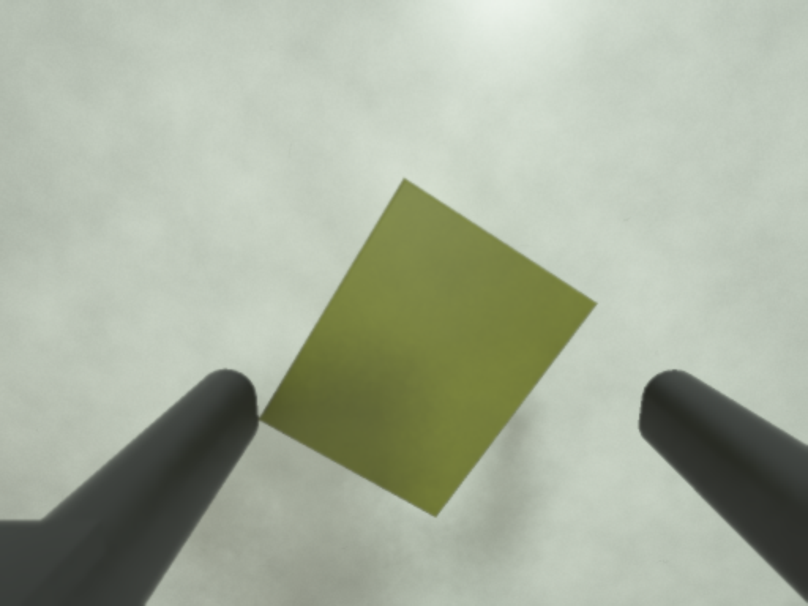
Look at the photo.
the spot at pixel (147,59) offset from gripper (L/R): left by 11 centimeters
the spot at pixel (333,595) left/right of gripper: left
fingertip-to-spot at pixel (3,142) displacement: left by 17 centimeters, up by 7 centimeters and forward by 8 centimeters
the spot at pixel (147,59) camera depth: 17 centimeters
